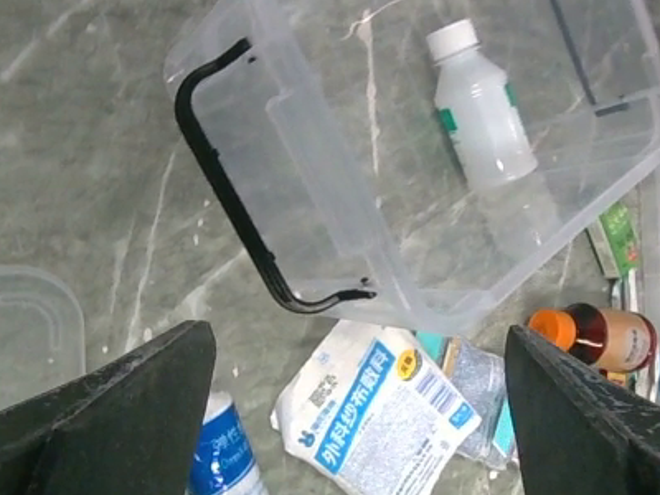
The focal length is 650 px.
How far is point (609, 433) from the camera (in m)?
0.09
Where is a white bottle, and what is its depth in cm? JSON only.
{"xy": [474, 96], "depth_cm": 38.5}
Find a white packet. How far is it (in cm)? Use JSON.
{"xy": [368, 411], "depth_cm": 35.4}
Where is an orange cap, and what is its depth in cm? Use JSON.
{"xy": [555, 324], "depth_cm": 42.4}
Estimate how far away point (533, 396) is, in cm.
12.4
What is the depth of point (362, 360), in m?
0.35
